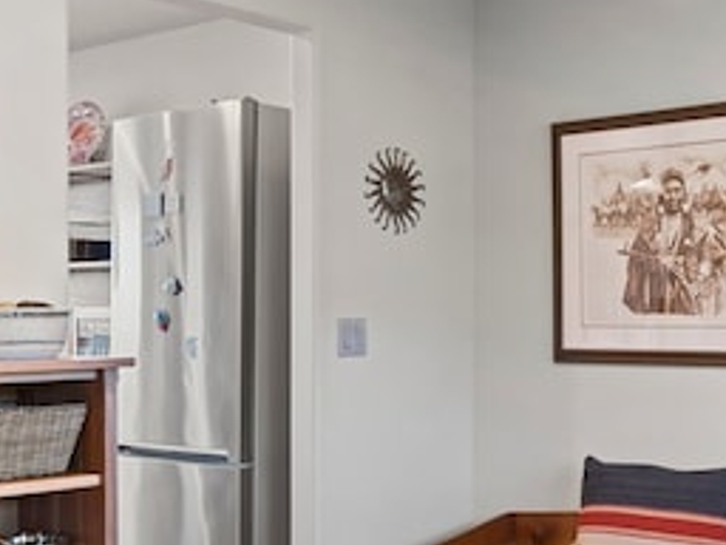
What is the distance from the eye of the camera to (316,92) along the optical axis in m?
3.89

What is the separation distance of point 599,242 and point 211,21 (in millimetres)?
2053

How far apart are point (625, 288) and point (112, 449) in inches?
71.0

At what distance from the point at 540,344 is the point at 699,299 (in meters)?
0.65

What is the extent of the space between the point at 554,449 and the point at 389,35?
1498 millimetres

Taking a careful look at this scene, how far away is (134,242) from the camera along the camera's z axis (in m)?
4.48

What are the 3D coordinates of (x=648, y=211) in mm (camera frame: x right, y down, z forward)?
(917, -198, 3872)

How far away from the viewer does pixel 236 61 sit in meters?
5.13

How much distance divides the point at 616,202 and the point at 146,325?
169 cm

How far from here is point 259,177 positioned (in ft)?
13.8

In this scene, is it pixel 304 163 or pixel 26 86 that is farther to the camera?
pixel 304 163

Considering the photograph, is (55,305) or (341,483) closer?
(55,305)

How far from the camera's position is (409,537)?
4.15 m

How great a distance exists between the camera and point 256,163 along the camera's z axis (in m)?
4.21

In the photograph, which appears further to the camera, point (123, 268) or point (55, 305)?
point (123, 268)

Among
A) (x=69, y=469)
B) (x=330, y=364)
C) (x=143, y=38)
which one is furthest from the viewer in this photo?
(x=143, y=38)

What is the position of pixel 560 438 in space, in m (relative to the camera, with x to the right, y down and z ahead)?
(0.67, 0.57, 4.11)

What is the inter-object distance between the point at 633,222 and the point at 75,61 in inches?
119

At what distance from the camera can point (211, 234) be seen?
13.9 ft

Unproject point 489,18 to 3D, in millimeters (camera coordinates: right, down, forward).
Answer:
(454, -906, 4390)

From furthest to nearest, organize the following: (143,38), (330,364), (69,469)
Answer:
(143,38) > (330,364) > (69,469)

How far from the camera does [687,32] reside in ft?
12.5

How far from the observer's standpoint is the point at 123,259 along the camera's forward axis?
452 centimetres
